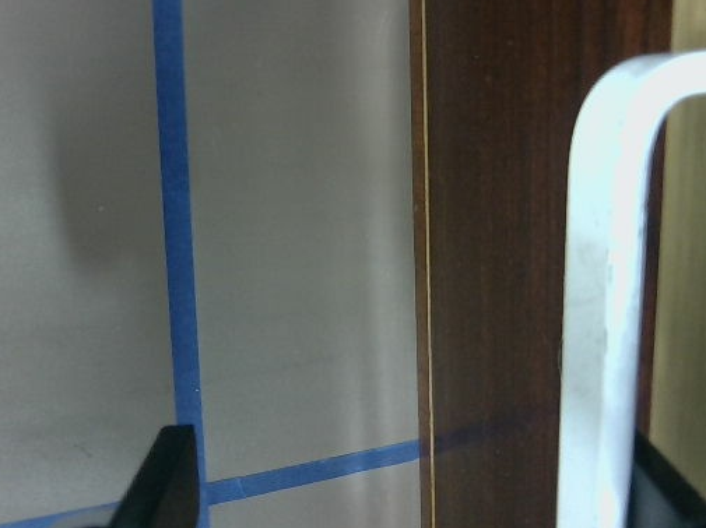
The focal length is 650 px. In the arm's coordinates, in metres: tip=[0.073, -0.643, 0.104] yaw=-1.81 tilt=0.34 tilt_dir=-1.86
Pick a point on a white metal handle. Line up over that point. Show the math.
White metal handle: at (622, 113)
Where the gripper would land: (281, 314)
Offset right in the picture ≈ 0.029 m
Offset up in the picture ≈ 0.077 m
Picture right, in the arm's axes = (cos(yaw), sin(yaw)) = (cos(-1.81), sin(-1.81)) = (-0.237, -0.972)
Picture up, in the arm's axes = (-sin(yaw), cos(yaw)) = (0.972, -0.237)
Move = offset right × picture right + offset up × picture up = 0.029 × (-0.237, -0.972) + 0.077 × (0.972, -0.237) = (0.068, -0.046) m
Goal = tip + move = (0.073, -0.643) + (0.068, -0.046) = (0.141, -0.689) m
Distance to move = √(0.068² + (-0.046)²) = 0.082 m
Lined up to begin with (within 0.02 m)? 0.082 ≥ 0.02, so no
